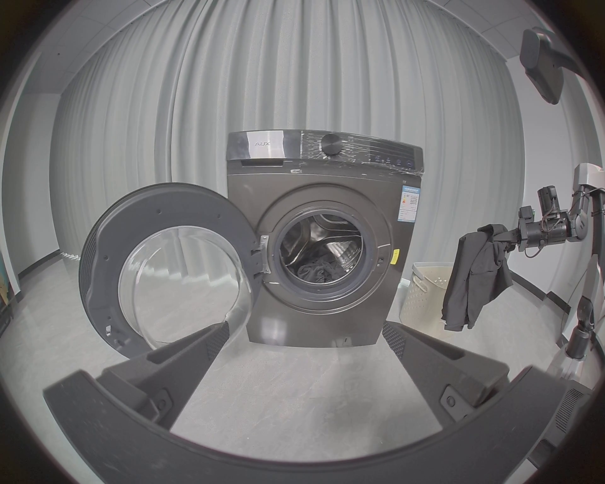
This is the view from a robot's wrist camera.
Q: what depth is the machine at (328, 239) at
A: ~31.6 inches
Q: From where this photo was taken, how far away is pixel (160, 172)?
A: ~33.6 inches
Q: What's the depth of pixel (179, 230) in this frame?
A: ~11.2 inches
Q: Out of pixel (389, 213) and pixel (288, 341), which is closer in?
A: pixel (389, 213)
